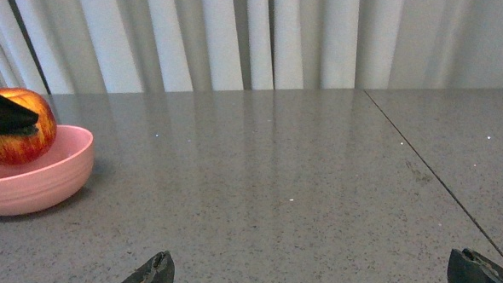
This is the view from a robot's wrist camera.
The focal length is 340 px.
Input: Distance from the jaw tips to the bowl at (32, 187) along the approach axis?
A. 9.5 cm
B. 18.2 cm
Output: B. 18.2 cm
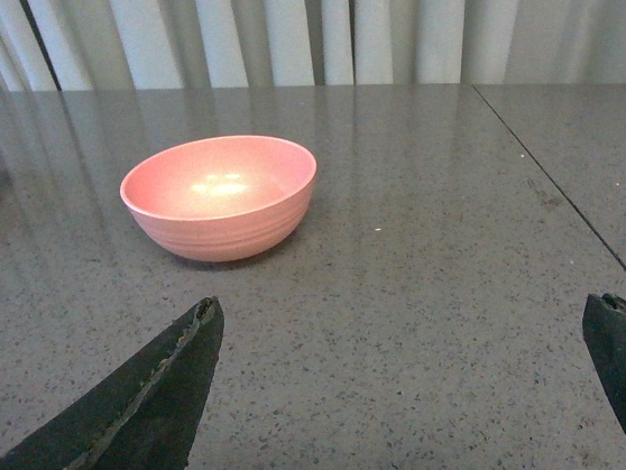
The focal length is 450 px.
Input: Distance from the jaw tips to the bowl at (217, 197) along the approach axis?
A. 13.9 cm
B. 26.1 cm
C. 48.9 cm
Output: B. 26.1 cm
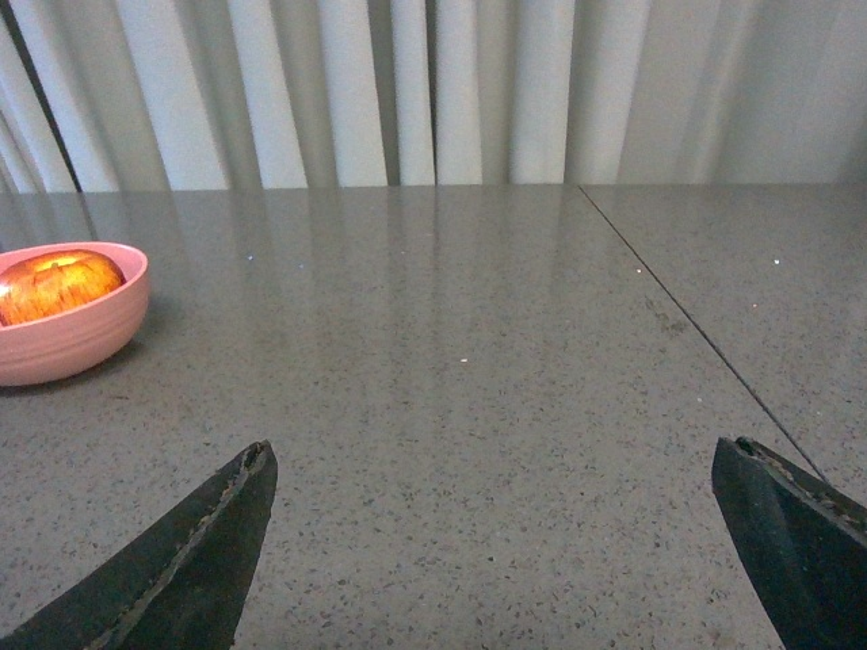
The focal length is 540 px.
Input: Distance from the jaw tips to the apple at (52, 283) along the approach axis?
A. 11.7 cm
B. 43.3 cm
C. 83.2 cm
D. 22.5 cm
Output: D. 22.5 cm
